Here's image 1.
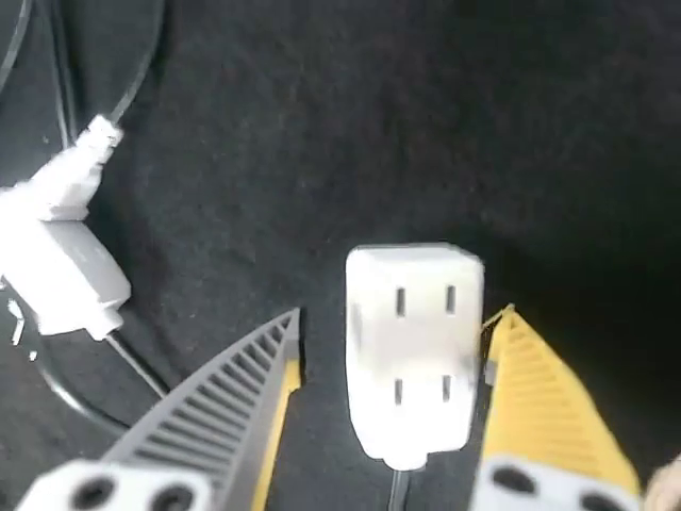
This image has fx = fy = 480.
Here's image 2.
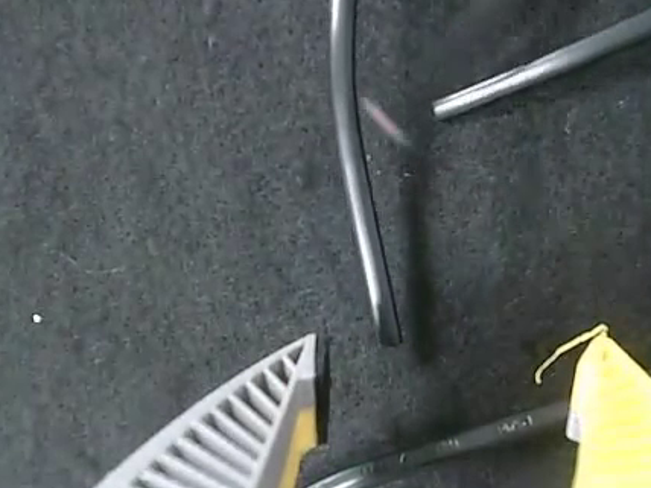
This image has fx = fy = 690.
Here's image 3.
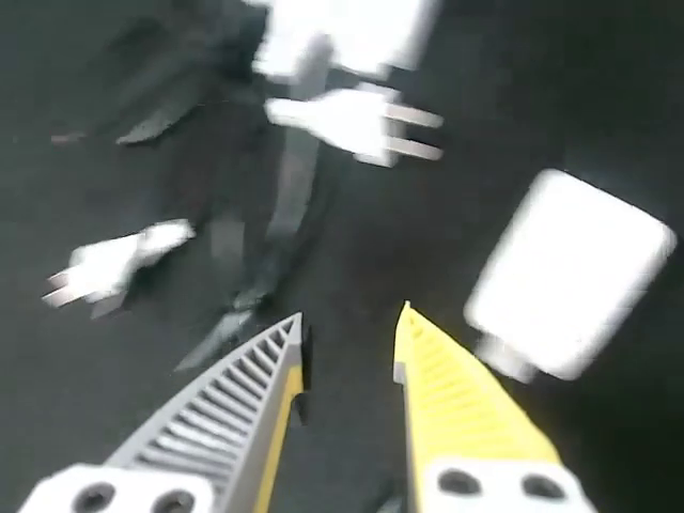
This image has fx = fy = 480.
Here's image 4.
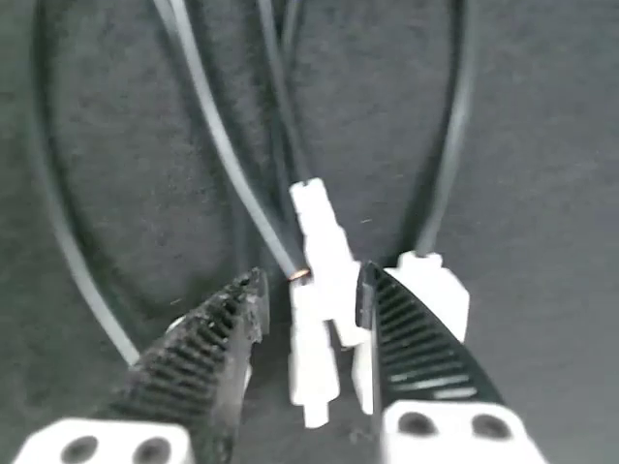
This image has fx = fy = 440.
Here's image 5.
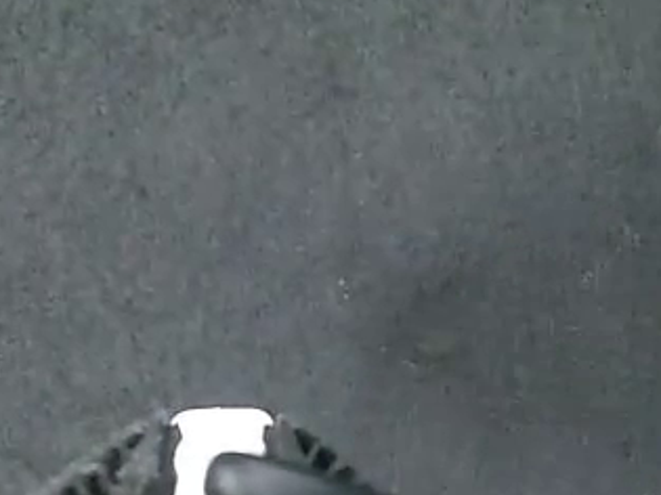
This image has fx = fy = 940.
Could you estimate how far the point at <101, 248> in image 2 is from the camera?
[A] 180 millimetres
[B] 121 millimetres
A
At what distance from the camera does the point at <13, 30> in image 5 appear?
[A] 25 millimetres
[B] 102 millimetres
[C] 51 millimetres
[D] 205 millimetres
D
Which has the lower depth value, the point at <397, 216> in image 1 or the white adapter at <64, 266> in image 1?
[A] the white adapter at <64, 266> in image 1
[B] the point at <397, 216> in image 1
B
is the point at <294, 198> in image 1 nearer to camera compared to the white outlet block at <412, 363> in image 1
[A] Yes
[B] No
B
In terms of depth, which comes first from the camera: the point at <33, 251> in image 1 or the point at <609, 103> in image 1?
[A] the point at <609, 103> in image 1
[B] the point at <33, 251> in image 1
A
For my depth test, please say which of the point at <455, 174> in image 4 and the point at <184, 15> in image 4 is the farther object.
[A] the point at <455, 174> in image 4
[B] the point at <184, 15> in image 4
A
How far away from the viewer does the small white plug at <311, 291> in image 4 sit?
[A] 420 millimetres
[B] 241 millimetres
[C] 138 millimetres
C
